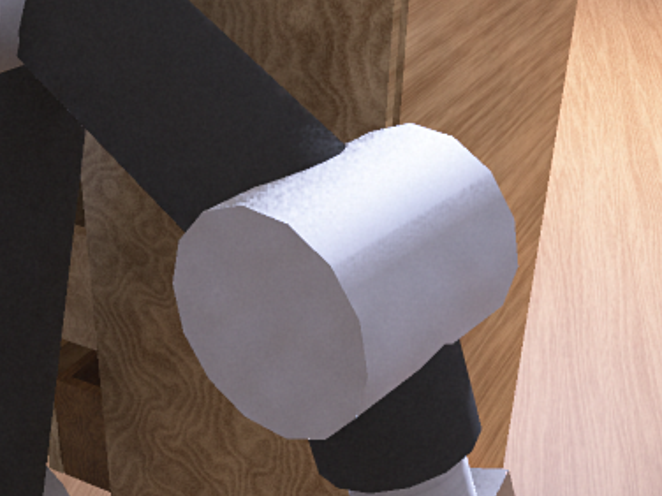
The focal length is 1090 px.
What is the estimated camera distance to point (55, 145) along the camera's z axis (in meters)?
0.487

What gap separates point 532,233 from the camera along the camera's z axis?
80.7cm

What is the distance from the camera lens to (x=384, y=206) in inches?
13.61

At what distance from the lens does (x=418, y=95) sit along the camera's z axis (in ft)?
1.691

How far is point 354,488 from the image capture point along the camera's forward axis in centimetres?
37.9

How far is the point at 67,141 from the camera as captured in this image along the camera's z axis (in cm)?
49.2

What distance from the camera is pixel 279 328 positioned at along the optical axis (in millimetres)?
343

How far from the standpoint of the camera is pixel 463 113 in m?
0.585

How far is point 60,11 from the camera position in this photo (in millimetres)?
406
